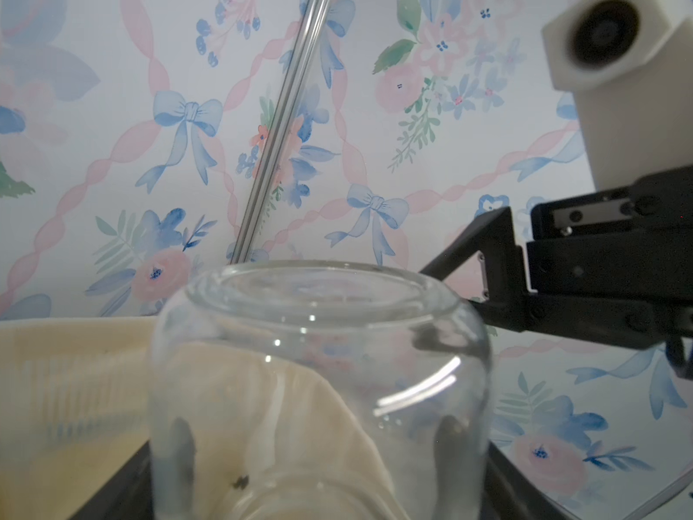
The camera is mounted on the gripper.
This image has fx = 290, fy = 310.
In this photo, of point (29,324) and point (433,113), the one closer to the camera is point (29,324).
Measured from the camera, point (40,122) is 29.7 centimeters away.
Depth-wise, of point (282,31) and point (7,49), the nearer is point (7,49).
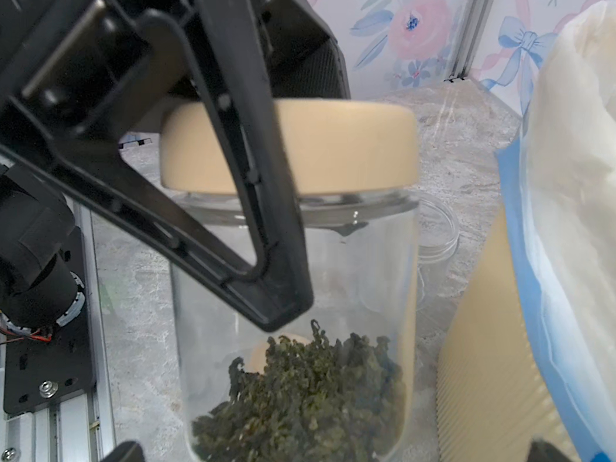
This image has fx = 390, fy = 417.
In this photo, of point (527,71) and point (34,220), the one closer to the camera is point (34,220).
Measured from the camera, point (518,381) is 20.9 centimeters away.
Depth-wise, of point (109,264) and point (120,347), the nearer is point (120,347).
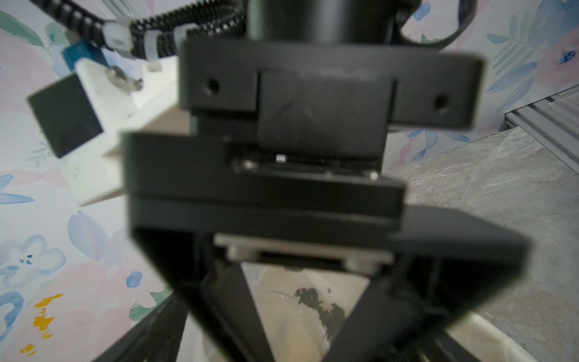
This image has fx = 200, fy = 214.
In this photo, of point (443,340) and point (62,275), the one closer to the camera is point (443,340).
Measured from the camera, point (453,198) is 46.3 centimeters away.
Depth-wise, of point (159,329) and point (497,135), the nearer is point (159,329).
